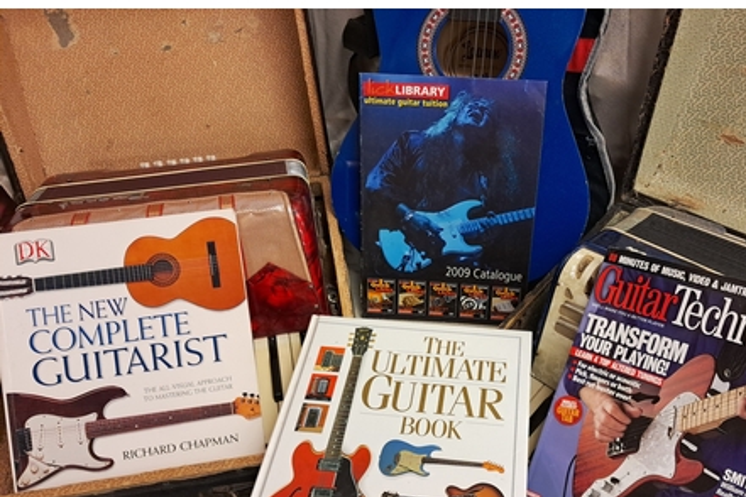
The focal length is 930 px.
Camera-to-the ultimate guitar book at (396, 475) range (metres)?
About 0.900 metres
Based on this photo, what's the distance between the surface at (592, 460) and the the ultimate guitar book at (396, 475) (metres)?
About 0.196 metres
depth from camera for the blue acoustic guitar at (488, 60)
Answer in metres.
About 1.072 metres
Where along the depth axis is the surface at (653, 369), counting from the camera (metres)?
About 0.913 metres
If you measured from the camera, would the surface at (374, 213) or the surface at (592, 460) be closer?
The surface at (592, 460)
Distance of the surface at (501, 115) from the lens (metres)?
About 1.049 metres
How far would I have to move to get from the blue acoustic guitar at (488, 60) to the surface at (501, 115) in a straight line (metres)?
About 0.074 metres
